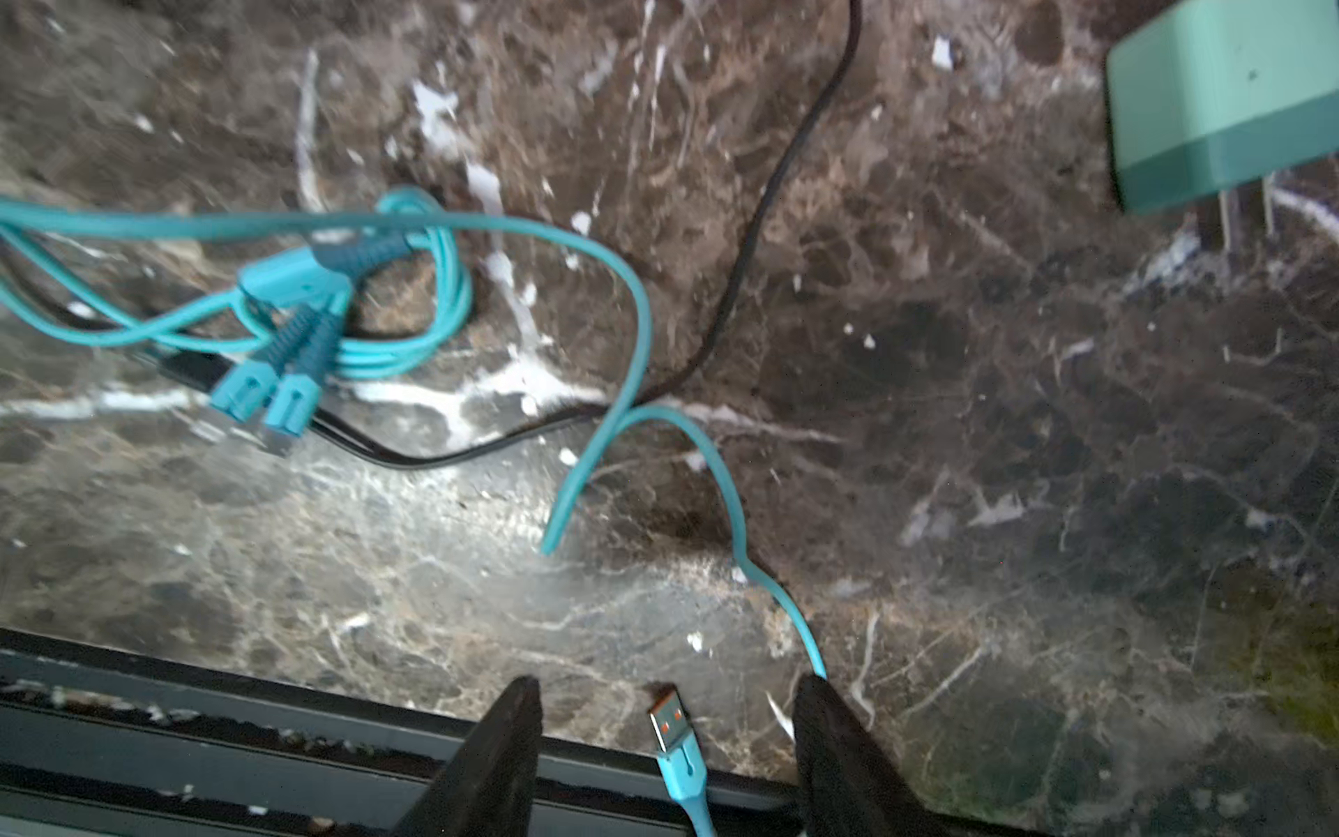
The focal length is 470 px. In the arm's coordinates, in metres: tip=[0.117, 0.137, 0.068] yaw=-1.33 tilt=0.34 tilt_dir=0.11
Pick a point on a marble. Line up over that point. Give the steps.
Marble: pixel (1011, 399)
Going straight down, the gripper lands at: (657, 569)
Error right in the picture ≈ 0.117 m
Error up in the picture ≈ 0.054 m
Picture right, in the arm's axes = (cos(yaw), sin(yaw)) = (cos(-1.33), sin(-1.33)) = (0.238, -0.971)
Picture up, in the arm's axes = (-sin(yaw), cos(yaw)) = (0.971, 0.238)
Move = error right × picture right + error up × picture up = 0.117 × (0.238, -0.971) + 0.054 × (0.971, 0.238) = (0.080, -0.101) m
Target = tip + move = (0.117, 0.137) + (0.080, -0.101) = (0.197, 0.036) m
Length of the move = √(0.080² + (-0.101)²) = 0.129 m
Lined up to begin with (within 0.02 m)? 0.129 ≥ 0.02, so no
